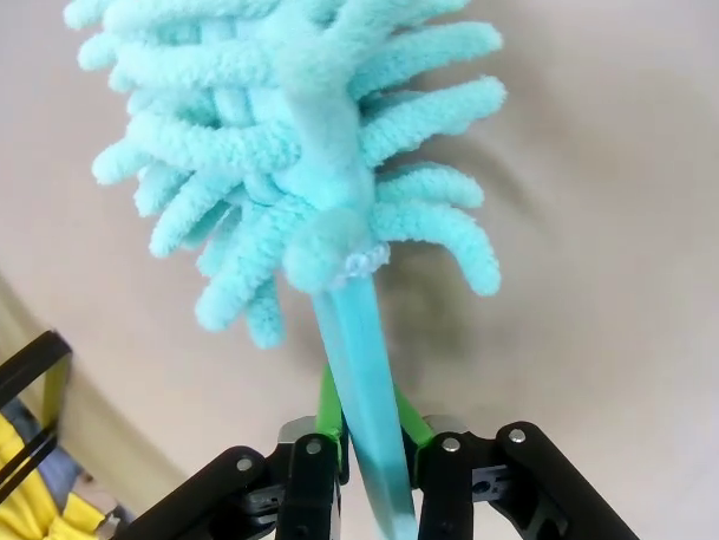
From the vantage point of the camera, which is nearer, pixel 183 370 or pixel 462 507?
pixel 462 507

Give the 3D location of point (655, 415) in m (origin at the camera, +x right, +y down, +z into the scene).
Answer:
(0.113, 0.054, 0.129)

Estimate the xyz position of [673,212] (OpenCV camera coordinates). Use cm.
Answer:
(9.4, -1.9, 10.4)

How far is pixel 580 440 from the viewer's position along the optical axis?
5.62 inches

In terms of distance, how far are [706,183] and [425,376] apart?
0.12 metres

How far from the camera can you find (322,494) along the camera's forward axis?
84mm

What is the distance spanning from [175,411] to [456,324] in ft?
0.53

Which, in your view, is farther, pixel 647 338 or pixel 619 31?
pixel 647 338

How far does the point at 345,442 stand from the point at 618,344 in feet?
0.32

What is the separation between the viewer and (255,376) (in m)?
0.18

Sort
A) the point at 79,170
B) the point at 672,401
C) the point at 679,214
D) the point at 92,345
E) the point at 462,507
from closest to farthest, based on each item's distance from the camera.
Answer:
the point at 462,507 → the point at 679,214 → the point at 672,401 → the point at 79,170 → the point at 92,345

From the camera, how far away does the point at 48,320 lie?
224mm

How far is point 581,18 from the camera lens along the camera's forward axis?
0.09 meters

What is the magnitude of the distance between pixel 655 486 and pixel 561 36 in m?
0.18

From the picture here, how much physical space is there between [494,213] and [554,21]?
6.1 cm

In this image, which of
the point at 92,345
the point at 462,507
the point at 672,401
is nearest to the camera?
the point at 462,507

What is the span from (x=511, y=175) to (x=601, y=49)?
4.8 cm

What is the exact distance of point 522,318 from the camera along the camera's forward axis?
0.439 feet

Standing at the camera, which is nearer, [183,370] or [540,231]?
[540,231]

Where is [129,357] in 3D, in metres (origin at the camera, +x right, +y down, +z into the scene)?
(-0.125, 0.046, 0.205)

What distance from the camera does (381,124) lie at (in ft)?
0.30

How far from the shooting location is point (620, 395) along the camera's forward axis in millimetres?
131

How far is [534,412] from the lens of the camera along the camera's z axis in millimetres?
146
